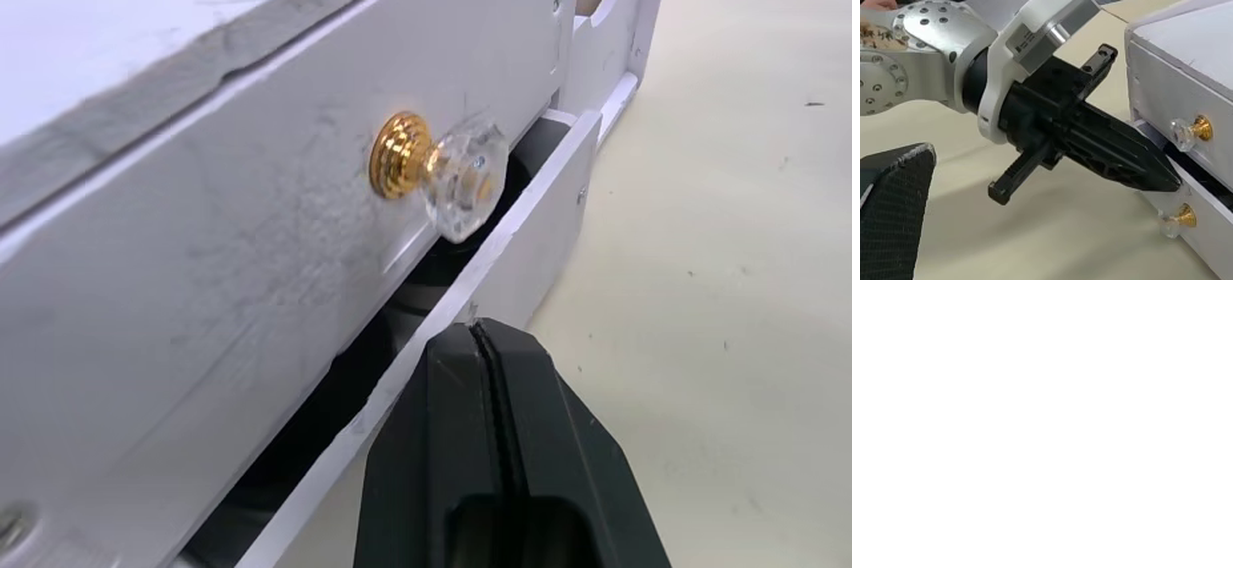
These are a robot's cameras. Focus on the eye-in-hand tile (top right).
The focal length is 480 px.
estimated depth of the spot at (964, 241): 327 millimetres.
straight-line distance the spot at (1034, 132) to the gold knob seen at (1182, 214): 97 millimetres.
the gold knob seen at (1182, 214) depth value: 275 millimetres.
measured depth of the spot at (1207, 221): 257 millimetres.
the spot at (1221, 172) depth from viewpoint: 241 millimetres.
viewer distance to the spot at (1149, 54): 270 millimetres.
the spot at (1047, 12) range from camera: 219 millimetres.
